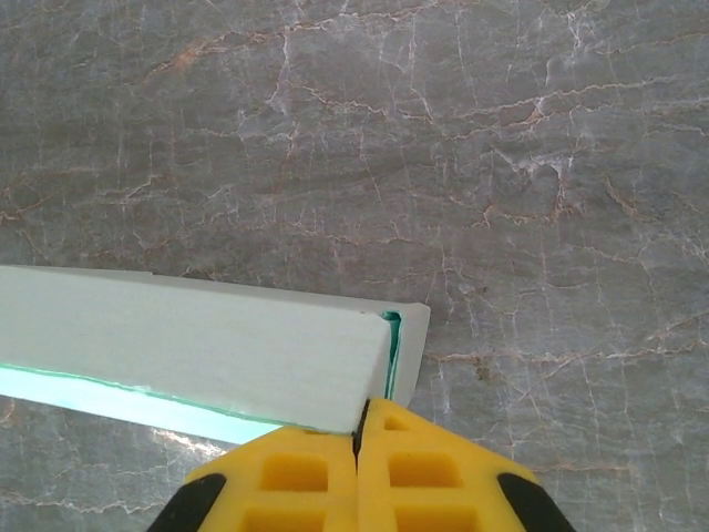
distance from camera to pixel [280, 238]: 228 millimetres
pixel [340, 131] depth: 226 millimetres
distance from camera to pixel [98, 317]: 125 millimetres
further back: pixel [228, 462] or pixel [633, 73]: Pixel [633, 73]
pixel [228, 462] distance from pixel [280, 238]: 169 millimetres
